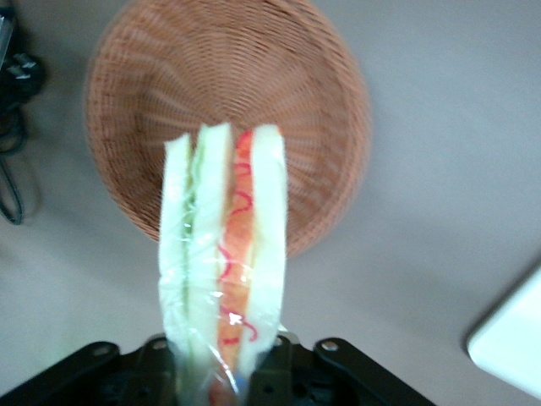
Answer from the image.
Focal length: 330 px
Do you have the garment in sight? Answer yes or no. No.
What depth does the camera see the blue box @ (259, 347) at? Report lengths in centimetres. Not in view.
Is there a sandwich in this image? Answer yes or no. Yes.
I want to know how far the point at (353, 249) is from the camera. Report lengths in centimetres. 41.6cm.
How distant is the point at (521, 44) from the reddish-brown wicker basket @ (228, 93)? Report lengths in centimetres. 29.8cm.
